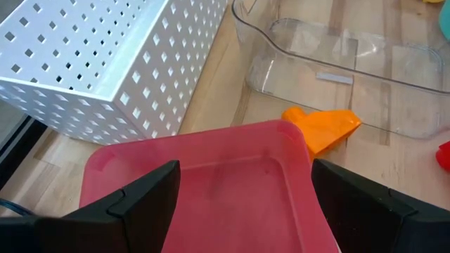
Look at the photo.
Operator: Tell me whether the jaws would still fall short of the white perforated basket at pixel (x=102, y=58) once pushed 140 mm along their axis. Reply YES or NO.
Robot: YES
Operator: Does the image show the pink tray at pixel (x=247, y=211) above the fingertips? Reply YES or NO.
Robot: NO.
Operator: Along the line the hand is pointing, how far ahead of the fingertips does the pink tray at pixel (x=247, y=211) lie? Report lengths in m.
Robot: Close to 0.09 m.
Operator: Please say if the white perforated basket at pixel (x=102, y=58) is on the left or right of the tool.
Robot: Left, judging by the image.
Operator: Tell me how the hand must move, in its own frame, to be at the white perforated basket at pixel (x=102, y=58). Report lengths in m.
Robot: You'd move 0.18 m left, 0.04 m up and 0.23 m forward.
